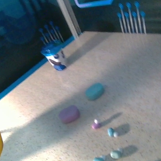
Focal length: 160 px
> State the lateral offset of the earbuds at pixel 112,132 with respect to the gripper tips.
0.073m right
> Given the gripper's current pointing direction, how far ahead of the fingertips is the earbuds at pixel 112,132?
about 0.214m
